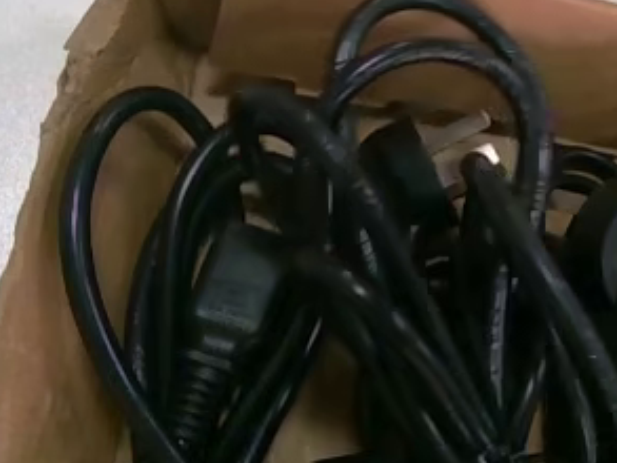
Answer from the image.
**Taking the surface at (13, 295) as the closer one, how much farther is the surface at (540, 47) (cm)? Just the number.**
4.1

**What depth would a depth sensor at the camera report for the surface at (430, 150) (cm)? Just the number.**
26.2

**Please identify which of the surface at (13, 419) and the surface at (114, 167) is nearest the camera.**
surface at (13, 419)

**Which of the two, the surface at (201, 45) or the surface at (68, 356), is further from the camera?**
surface at (201, 45)

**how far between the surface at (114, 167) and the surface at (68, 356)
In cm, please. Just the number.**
4.9

